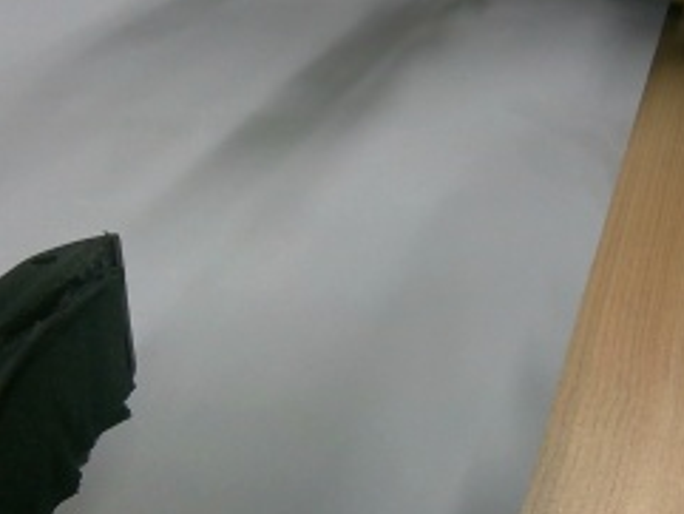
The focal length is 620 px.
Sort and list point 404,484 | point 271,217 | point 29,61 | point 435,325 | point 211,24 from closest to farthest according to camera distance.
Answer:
point 404,484, point 435,325, point 271,217, point 29,61, point 211,24

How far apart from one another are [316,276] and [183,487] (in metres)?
0.065

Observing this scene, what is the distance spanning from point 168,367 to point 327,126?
0.104 m

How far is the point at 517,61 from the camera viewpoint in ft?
0.828

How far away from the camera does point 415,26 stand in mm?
266

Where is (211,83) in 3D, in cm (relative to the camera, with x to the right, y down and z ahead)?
(-4.8, -6.5, 23.0)

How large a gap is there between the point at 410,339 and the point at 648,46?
0.198m

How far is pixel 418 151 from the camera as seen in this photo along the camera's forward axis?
21.0cm

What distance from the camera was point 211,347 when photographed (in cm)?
15.6

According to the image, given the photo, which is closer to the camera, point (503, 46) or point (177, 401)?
point (177, 401)

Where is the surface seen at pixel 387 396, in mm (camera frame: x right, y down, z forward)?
(11, 34, 150)

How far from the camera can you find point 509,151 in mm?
213

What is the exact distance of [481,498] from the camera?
0.444 ft

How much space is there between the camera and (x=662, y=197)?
0.232 metres

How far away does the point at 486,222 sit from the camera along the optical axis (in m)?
0.190

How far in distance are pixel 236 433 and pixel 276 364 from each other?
0.019 m

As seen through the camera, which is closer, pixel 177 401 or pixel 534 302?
pixel 177 401

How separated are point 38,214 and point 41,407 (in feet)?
0.427

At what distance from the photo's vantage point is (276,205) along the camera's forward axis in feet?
0.622

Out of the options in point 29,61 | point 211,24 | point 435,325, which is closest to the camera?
point 435,325

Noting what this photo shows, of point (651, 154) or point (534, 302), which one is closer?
point (534, 302)

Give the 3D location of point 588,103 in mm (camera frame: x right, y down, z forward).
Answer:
(97, -60, 236)

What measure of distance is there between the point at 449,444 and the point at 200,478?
5.6 centimetres
